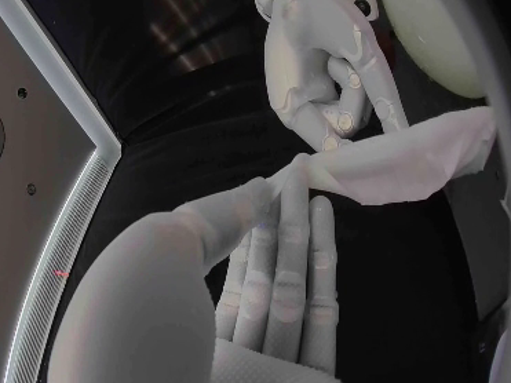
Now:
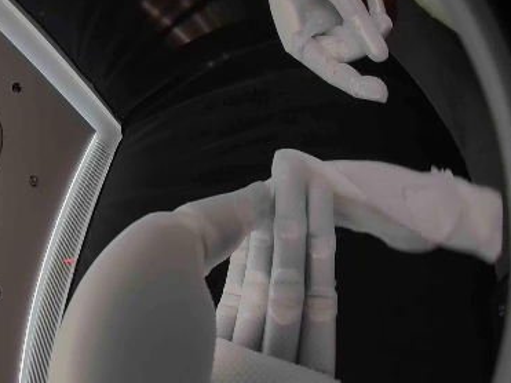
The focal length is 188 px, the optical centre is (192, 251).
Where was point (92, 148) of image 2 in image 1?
[92, 163]
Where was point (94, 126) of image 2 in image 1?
[95, 141]
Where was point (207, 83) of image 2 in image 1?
[208, 112]
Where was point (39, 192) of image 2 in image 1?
[36, 200]
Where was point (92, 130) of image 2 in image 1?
[93, 145]
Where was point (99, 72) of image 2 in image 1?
[104, 89]
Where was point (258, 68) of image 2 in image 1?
[258, 102]
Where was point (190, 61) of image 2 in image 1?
[193, 89]
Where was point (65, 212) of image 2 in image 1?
[60, 224]
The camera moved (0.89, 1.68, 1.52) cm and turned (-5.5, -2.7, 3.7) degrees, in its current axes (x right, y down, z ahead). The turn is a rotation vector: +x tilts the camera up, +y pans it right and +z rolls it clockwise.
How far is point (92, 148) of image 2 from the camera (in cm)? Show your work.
Same point in image 1: (92, 163)
Lens distortion: too large to triangulate
Depth by eye: about 122.5 cm
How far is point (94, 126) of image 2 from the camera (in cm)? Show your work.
Same point in image 1: (95, 141)
Lens distortion: too large to triangulate
Depth by eye: about 122.1 cm
